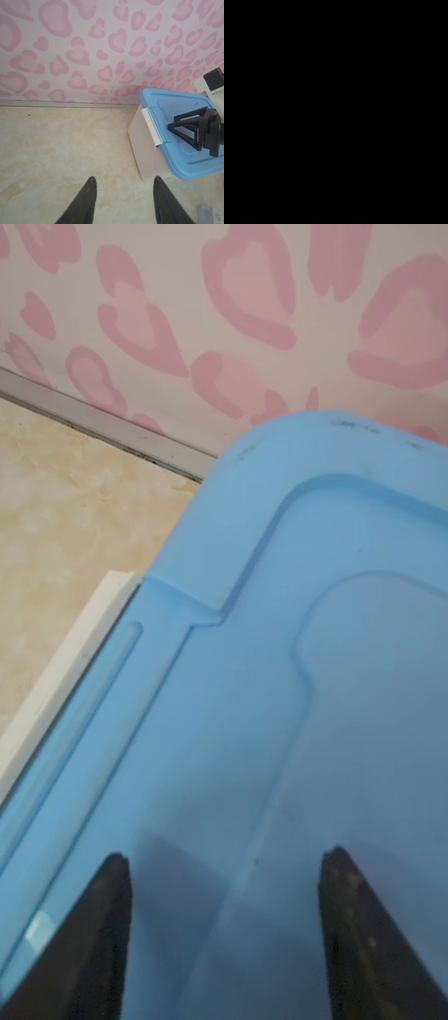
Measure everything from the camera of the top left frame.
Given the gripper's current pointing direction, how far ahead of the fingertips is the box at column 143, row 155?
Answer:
0.218 metres from the fingertips.
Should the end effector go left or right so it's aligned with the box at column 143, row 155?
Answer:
Looks like right.
